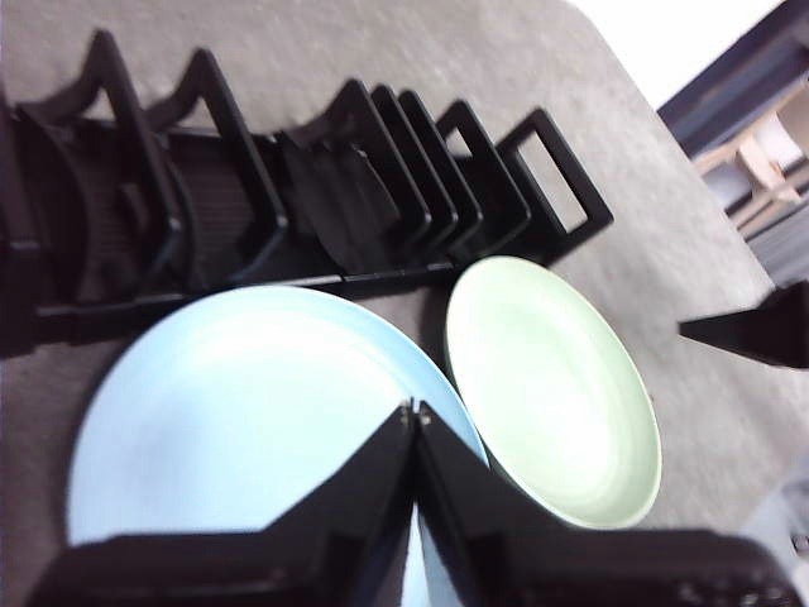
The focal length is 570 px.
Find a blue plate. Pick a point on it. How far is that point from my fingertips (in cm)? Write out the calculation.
Where the fingertips would meet: pixel (413, 420), depth ≈ 13.3 cm
Blue plate: pixel (240, 406), depth ≈ 28.2 cm
Forward = object depth − fingertip depth = 28.2 − 13.3 = 14.9 cm
Right of the fingertips ≈ -8.5 cm
Down from the fingertips ≈ 2.3 cm
Distance = √(forward² + right² + down²) = √(14.9² + (-8.5)² + 2.3²) = 17.3 cm
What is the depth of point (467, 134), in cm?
41.0
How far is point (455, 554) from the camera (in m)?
0.079
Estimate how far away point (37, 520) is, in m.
0.214
